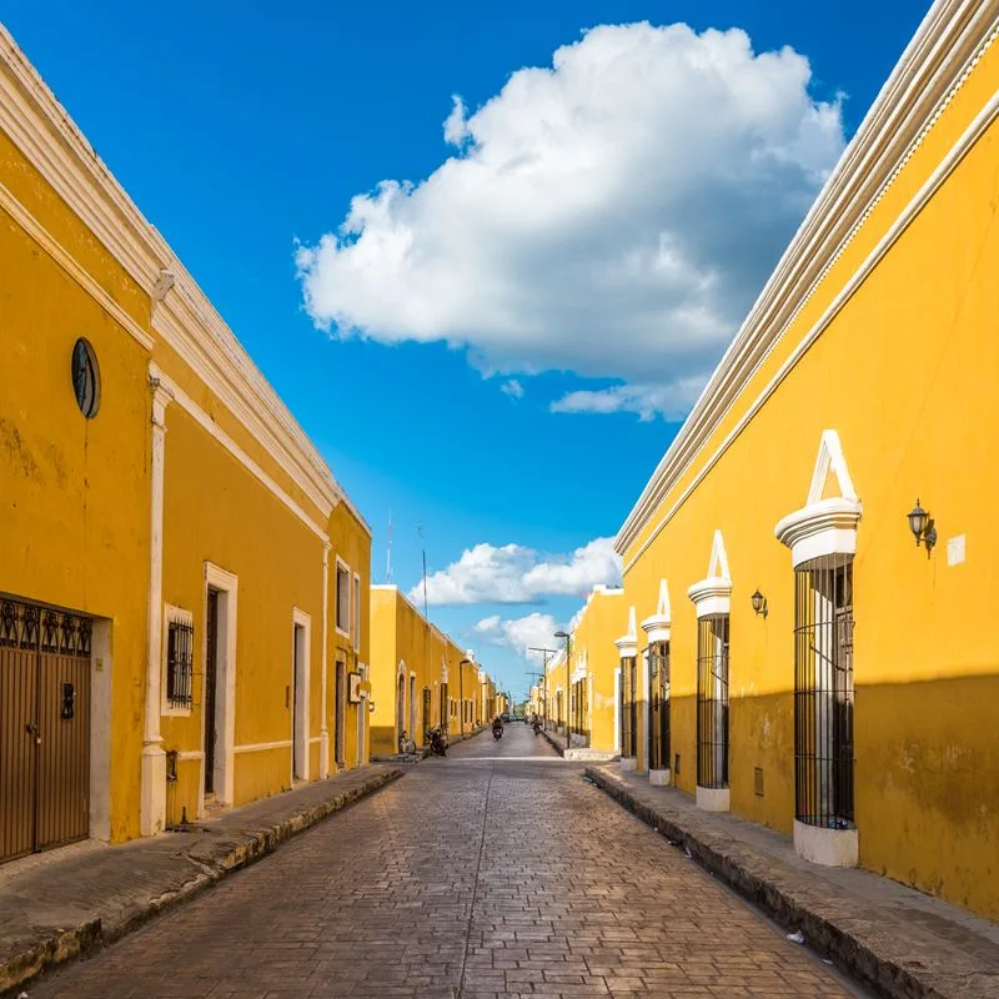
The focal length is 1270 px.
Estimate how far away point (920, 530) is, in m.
8.21
